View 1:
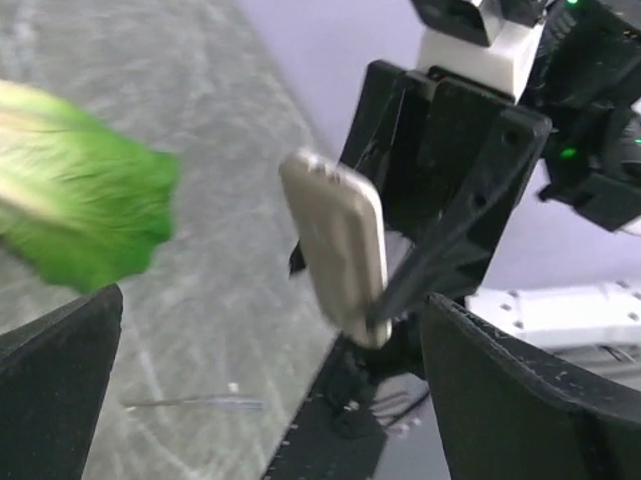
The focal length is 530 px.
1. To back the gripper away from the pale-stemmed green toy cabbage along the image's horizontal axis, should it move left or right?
right
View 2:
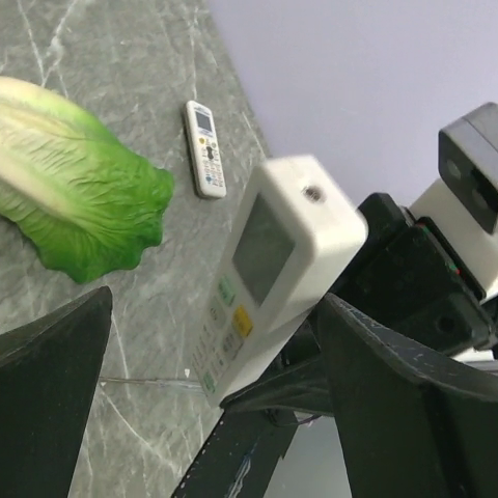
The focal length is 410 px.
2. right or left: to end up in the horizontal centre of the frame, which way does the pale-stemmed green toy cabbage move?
right
